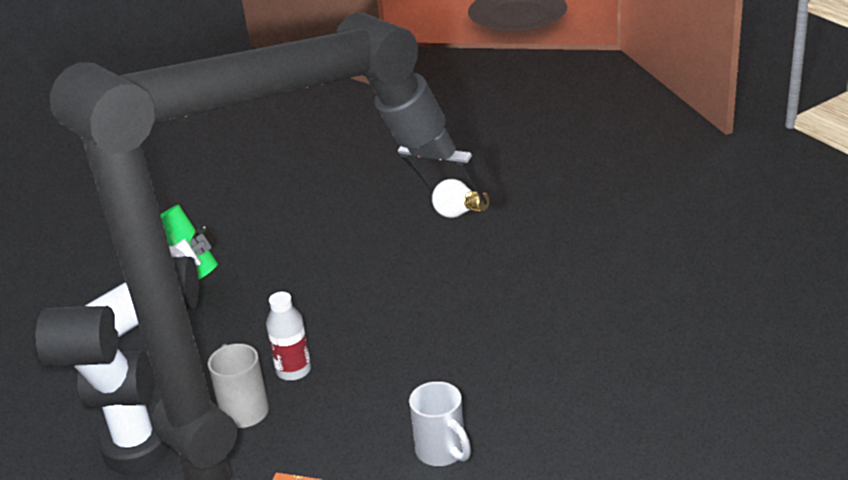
<question>Say the depth of the bulb seen at (456,199). Give it in meters. Just the number.</question>
<answer>1.62</answer>
<question>I want to know how far the mug seen at (241,387) is from the camera. Give it in meters. Just the number.</question>
<answer>1.62</answer>
<question>How far does the camera sit from the bottle seen at (287,338) in meters? Just the number.</question>
<answer>1.69</answer>
<question>Say the depth of the spot at pixel (144,387). Give it in meters. Just the number.</question>
<answer>1.57</answer>
<question>How much is the distance from the bulb seen at (456,199) to the bottle seen at (287,338) in meters? Just the number.</question>
<answer>0.32</answer>
<question>The spot at pixel (566,42) farther than the spot at pixel (430,443) by in meters? Just the number.</question>
<answer>0.98</answer>
